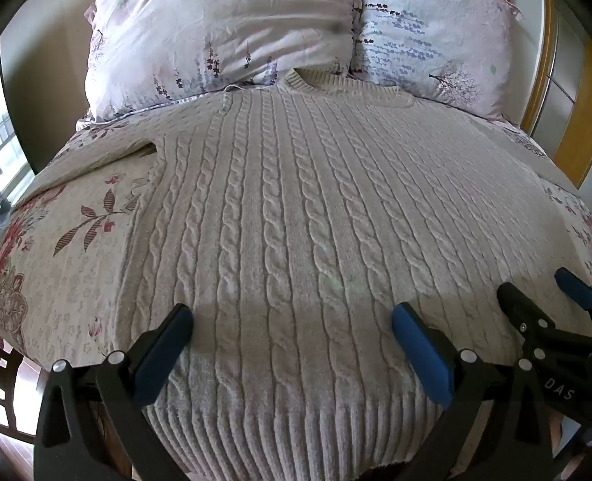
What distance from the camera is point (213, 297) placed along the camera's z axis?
0.370 ft

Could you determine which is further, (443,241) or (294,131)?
(294,131)

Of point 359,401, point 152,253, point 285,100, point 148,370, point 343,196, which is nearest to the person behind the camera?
point 148,370

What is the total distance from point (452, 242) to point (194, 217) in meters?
0.17

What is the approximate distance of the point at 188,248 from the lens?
131 millimetres

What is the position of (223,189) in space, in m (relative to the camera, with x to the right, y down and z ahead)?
(-0.052, -0.037, 0.164)

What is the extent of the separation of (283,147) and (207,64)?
24.4 cm

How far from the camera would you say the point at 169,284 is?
0.12 metres

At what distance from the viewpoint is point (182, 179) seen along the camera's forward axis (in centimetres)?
17.3

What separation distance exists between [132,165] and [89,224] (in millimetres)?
88

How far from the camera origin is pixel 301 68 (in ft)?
1.01

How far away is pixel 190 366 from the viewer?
3.56 inches

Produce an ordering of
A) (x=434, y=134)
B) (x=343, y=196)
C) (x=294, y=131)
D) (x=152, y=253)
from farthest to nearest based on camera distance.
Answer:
1. (x=434, y=134)
2. (x=294, y=131)
3. (x=343, y=196)
4. (x=152, y=253)

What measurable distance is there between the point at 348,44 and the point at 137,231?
0.43 m

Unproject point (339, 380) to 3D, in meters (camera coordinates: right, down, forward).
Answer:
(0.019, 0.061, 0.090)

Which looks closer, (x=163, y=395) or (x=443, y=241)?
(x=163, y=395)

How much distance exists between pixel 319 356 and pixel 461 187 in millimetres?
194

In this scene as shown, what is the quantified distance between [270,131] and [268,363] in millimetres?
208

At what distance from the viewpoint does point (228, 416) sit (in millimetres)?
78

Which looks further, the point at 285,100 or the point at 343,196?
the point at 285,100

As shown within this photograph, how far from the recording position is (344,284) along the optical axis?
0.12 metres

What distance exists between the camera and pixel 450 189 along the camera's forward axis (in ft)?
0.58

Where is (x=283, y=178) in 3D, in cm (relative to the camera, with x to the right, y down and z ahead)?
(-0.9, -4.6, 17.2)
